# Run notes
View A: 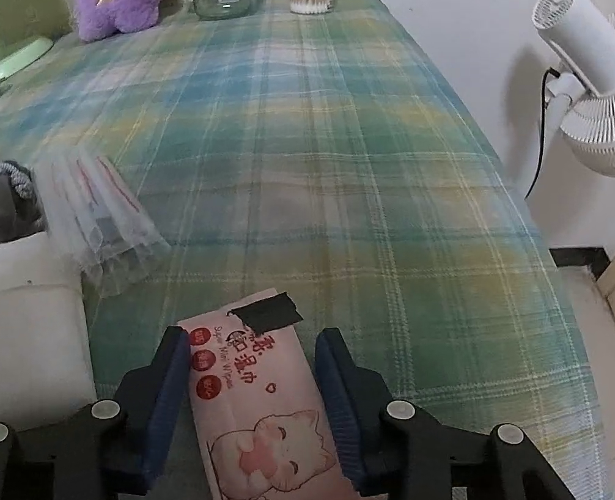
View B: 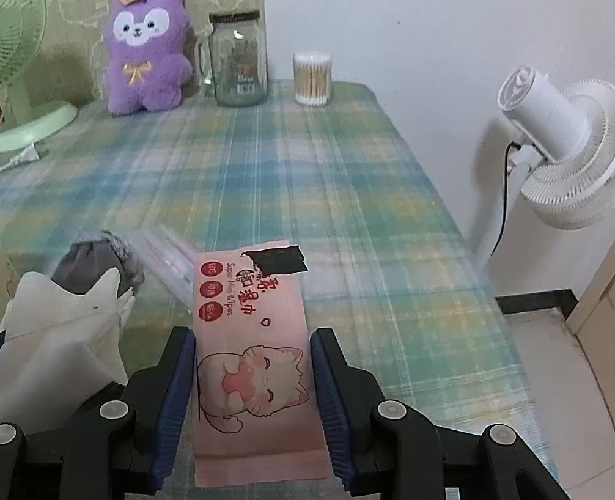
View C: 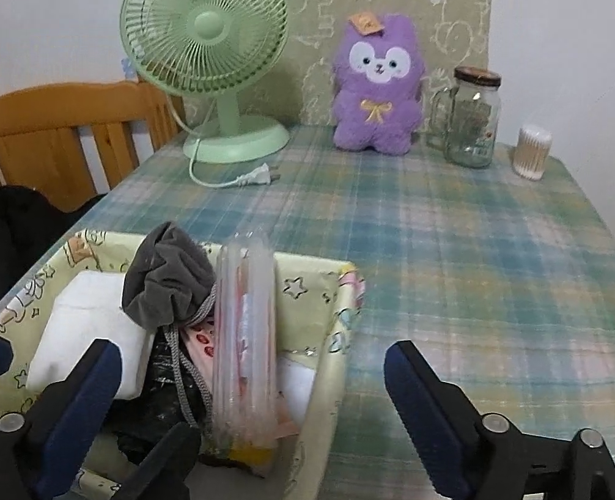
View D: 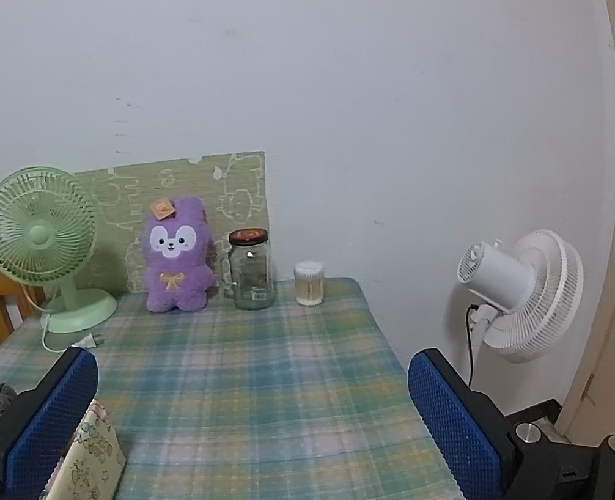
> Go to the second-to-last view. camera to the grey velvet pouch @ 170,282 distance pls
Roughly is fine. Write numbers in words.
eighteen centimetres
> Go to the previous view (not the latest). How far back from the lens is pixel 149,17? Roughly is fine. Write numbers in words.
thirty-seven centimetres
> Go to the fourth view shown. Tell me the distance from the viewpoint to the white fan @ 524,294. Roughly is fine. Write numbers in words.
sixty-eight centimetres
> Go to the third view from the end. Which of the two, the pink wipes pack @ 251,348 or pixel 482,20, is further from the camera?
pixel 482,20
